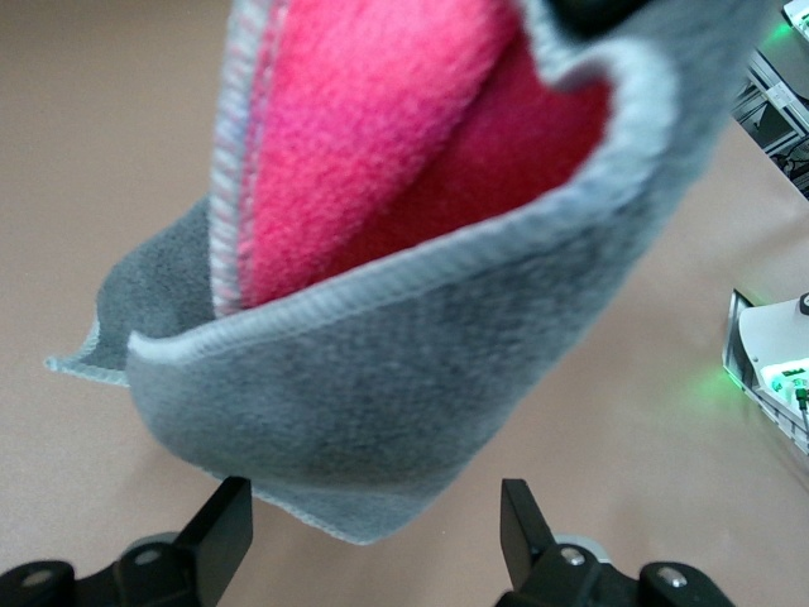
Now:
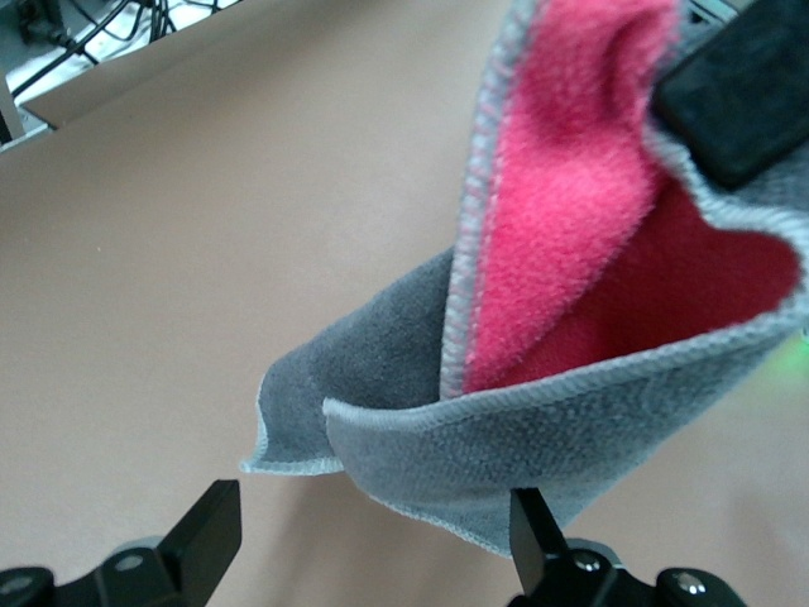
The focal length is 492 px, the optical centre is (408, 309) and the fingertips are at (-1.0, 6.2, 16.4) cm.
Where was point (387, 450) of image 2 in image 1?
[158, 391]
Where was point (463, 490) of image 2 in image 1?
[250, 456]
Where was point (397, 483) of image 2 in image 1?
[177, 438]
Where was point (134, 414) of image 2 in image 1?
out of view
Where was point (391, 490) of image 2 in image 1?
[177, 447]
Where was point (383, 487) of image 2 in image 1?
[169, 442]
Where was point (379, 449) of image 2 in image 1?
[153, 389]
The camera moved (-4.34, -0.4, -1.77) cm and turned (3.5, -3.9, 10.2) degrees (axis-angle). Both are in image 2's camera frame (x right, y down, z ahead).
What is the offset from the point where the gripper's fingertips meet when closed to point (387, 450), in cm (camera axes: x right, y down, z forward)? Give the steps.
In image 1: (158, 391)
Lens distortion: small
Corrected for the turn = (158, 391) rotated by (-3.5, 3.9, -10.2) degrees = (216, 459)
Shift in x = 216 − 387 = -171 px
Pixels from centre = 216 − 408 = -192 px
Depth = (focal length × move right − pixels from centre × move ahead) ÷ shift = (492 × (-4.34) − (-192) × (-1.77)) ÷ (-171) = (-2135.28 − 339.84) ÷ (-171) = -2475.12 ÷ (-171) = 14.5 cm
Right of the camera = (x − centre x) × depth ÷ focal length = (387 − 408) × 14.5 ÷ 492 = -0.6 cm
Down from the camera = (y − centre y) × depth ÷ focal length = (450 − 309) × 14.5 ÷ 492 = 4.2 cm
Offset = (right, down, depth) − fingertips = (-0.6, 4.2, 14.5) − (-1.0, 6.2, 16.4) = (0.4, -2.0, -1.9) cm
Would closing now pinch that exact spot? no
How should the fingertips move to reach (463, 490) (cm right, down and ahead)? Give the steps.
In image 1: (250, 456)
Lens distortion: small
Corrected for the turn = (250, 456) rotated by (-3.5, 3.9, -10.2) degrees = (314, 509)
Shift in x = 314 − 463 = -149 px
Pixels from centre = 314 − 408 = -94 px
Depth = (focal length × move right − pixels from centre × move ahead) ÷ shift = (492 × (-4.34) − (-94) × (-1.77)) ÷ (-149) = (-2135.28 − 166.38) ÷ (-149) = -2301.66 ÷ (-149) = 15.4 cm
Right of the camera = (x − centre x) × depth ÷ focal length = (463 − 408) × 15.4 ÷ 492 = 1.7 cm
Down from the camera = (y − centre y) × depth ÷ focal length = (490 − 309) × 15.4 ÷ 492 = 5.7 cm
Offset = (right, down, depth) − fingertips = (1.7, 5.7, 15.4) − (-1.0, 6.2, 16.4) = (2.7, -0.5, -1.0) cm
Would closing now pinch that exact spot? maybe
